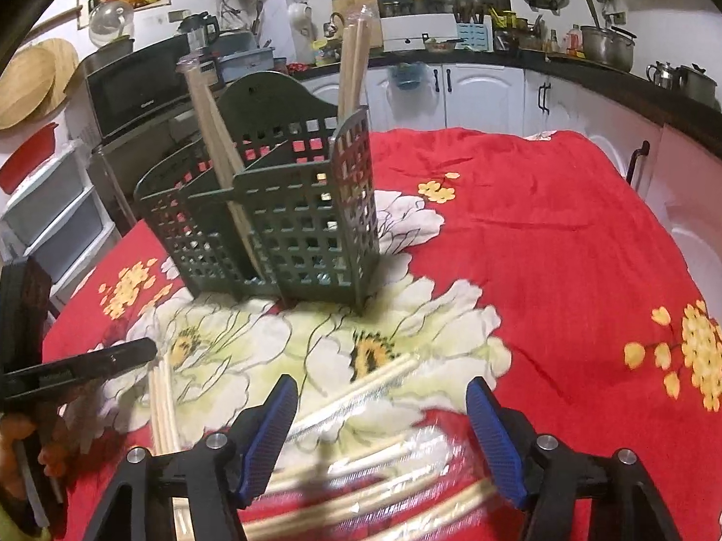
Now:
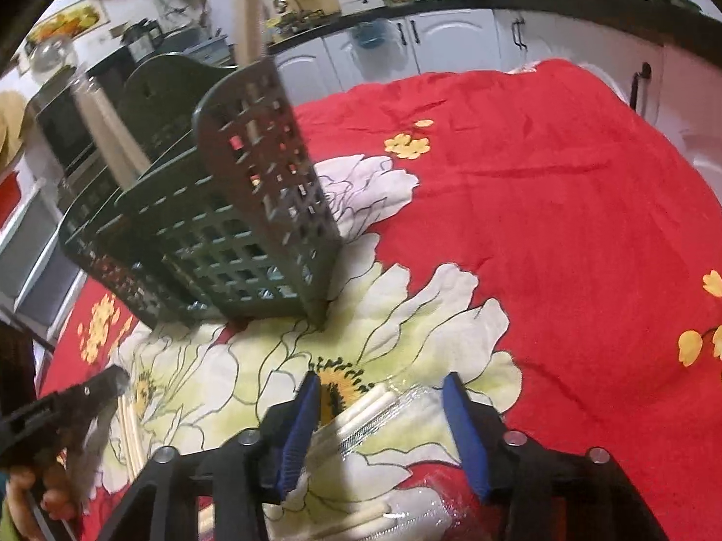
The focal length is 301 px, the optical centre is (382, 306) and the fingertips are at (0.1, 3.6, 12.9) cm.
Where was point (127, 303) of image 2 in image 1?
[179, 267]
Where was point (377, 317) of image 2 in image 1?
[407, 310]
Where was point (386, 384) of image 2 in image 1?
[411, 354]
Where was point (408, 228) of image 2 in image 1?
[434, 253]
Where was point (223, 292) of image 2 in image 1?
[288, 272]
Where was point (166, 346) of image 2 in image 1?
[215, 310]
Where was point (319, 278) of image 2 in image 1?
[365, 277]
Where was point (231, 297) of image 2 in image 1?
[292, 278]
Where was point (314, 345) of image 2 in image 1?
[357, 323]
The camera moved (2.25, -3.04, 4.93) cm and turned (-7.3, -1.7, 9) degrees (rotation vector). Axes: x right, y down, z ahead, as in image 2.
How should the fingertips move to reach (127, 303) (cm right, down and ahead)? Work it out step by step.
Same point in image 1: (179, 267)
Lens distortion: too large to triangulate
Depth by eye ~ 17.0 cm
Right of the camera ~ -19.8 cm
Down from the camera ~ -0.2 cm
Offset = (right, down, depth) - fingertips = (-19.8, -0.2, 17.0) - (0.1, 3.6, 12.9) = (-19.9, -3.8, 4.1) cm
Between the fingers? no
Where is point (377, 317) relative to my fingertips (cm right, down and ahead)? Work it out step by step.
Same point in image 1: (407, 310)
Lens distortion: small
Corrected for the turn = (407, 310) rotated by (7.3, 1.7, -9) degrees = (414, 267)
Disparity in y = 267 - 317 = -50 px
Pixels from centre = 267 - 306 = -39 px
Depth = (focal length * move down - pixels from centre * move ahead) / disparity = (301 * (-3.04) - (-39) * 4.93) / (-50) = (-915.04 - (-192.27)) / (-50) = -722.77 / (-50) = 14.5 cm
Right of the camera = (x - centre x) * depth / focal length = (377 - 382) * 14.5 / 301 = -0.2 cm
Down from the camera = (y - centre y) * depth / focal length = (317 - 306) * 14.5 / 301 = 0.5 cm
Offset = (right, down, depth) - fingertips = (-0.2, 0.5, 14.5) - (0.1, 3.6, 12.9) = (-0.3, -3.1, 1.6) cm
Between the fingers? no
